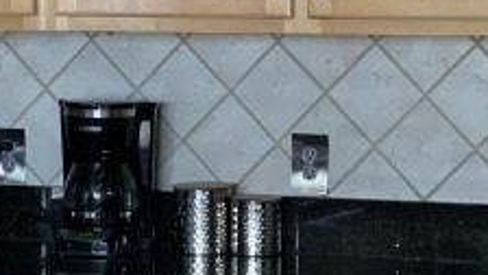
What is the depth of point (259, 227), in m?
3.947
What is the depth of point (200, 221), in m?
3.928
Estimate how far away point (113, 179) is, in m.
4.008
